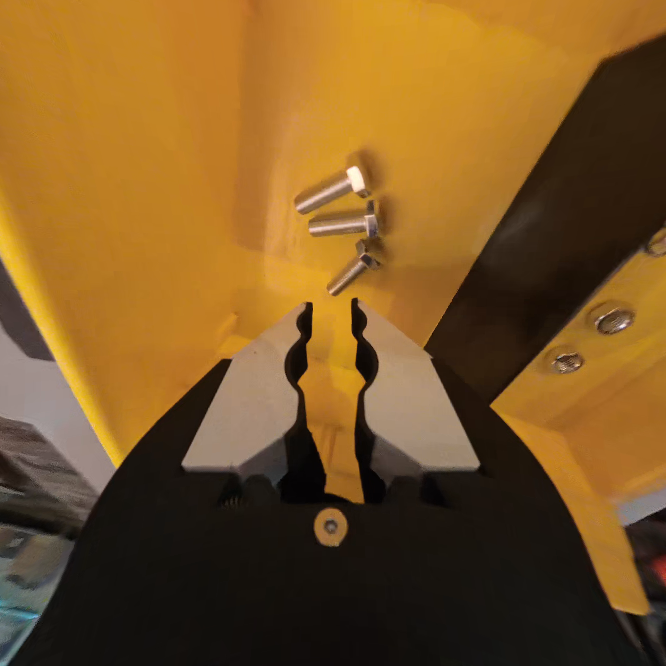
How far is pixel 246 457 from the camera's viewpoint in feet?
0.21

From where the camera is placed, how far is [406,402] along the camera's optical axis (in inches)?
3.07

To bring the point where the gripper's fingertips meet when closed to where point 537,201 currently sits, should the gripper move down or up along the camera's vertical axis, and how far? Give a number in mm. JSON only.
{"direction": "up", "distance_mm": 37}

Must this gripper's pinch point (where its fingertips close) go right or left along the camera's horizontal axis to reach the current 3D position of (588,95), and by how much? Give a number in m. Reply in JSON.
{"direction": "right", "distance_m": 0.093}

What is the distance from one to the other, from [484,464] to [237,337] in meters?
0.18

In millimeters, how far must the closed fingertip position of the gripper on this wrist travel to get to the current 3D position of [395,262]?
42

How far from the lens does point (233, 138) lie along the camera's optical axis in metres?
0.13

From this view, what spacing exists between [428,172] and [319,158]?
51 millimetres

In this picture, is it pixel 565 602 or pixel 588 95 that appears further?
pixel 588 95

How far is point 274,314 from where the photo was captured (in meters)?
0.19

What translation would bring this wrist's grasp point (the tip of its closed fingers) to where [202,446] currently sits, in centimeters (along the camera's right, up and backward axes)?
(-3.1, -4.3, 8.5)

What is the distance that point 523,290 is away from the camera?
4.07 inches

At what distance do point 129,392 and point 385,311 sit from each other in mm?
137

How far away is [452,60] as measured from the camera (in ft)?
0.35

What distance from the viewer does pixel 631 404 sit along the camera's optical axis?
0.573ft

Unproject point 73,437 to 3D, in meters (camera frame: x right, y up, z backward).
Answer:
(-0.354, -0.143, -0.380)

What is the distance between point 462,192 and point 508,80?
4.0 cm

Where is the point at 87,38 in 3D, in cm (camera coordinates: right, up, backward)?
(-5.5, 6.6, -6.2)

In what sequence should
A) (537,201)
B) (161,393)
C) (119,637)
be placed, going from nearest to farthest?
(119,637)
(537,201)
(161,393)

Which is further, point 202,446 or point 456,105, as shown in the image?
point 456,105

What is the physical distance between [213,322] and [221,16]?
0.434 ft

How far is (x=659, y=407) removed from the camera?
0.529ft

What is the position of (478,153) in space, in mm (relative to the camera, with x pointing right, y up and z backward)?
(63, 78, -122)

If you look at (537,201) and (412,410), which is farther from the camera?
(537,201)

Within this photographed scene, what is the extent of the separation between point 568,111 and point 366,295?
0.12m

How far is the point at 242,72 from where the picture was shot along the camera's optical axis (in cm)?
11.8

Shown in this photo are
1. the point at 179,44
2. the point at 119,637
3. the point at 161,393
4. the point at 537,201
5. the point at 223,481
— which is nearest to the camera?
the point at 119,637
